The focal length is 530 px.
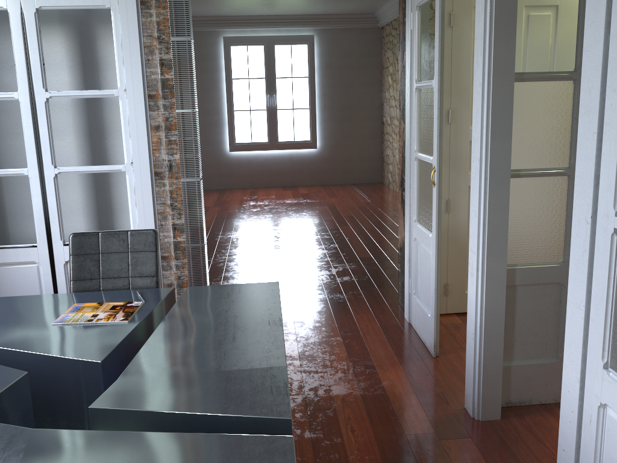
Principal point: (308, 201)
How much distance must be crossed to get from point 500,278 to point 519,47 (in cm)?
103

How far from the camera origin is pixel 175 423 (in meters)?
1.52

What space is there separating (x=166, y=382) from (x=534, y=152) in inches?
72.6

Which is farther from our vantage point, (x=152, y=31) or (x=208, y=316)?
(x=152, y=31)

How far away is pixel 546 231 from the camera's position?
98.9 inches

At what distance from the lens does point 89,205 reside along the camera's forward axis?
137 inches

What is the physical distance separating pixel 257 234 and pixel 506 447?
169 inches

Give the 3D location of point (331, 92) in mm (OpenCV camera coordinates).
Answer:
(418, -1967, 9620)

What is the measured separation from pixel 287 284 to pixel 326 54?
5.99 m

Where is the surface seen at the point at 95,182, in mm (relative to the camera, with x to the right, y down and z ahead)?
(-1384, -121, 3466)

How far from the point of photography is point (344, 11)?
29.5ft

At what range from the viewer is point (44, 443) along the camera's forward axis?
1389 millimetres

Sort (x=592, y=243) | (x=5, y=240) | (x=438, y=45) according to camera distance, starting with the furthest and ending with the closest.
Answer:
(x=5, y=240), (x=438, y=45), (x=592, y=243)

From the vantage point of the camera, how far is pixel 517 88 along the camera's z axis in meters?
2.38

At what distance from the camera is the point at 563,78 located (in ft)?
7.82

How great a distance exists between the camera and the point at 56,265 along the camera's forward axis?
3184mm

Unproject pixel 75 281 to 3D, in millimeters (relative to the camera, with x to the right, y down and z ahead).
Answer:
(-1132, 390, 2594)

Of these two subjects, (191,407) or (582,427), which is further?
(582,427)

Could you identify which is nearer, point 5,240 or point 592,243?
point 592,243

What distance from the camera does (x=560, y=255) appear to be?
2.54 m

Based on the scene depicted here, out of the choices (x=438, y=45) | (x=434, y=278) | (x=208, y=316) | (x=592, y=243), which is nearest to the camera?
(x=592, y=243)

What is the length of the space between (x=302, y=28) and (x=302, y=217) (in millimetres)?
3902

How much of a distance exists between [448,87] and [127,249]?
7.34 ft
